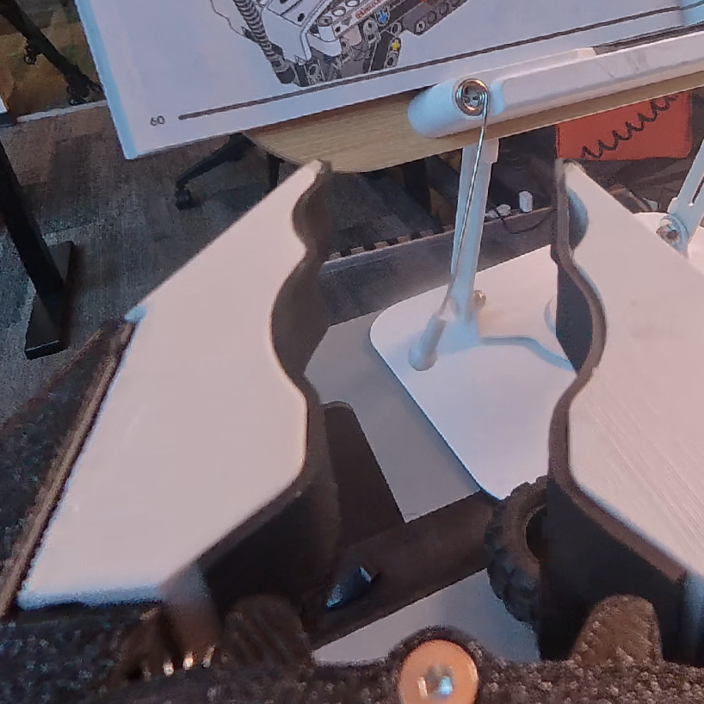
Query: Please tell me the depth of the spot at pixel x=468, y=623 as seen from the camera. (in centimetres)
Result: About 25.5 cm
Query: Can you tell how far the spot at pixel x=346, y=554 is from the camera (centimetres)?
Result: About 28.8 cm
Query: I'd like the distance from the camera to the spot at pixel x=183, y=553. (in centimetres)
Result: About 7.2 cm
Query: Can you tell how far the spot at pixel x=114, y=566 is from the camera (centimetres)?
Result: About 7.2 cm
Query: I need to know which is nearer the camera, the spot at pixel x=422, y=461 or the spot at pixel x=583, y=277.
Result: The spot at pixel x=583, y=277
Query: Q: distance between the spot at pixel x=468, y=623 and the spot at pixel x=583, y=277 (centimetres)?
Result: About 18.8 cm
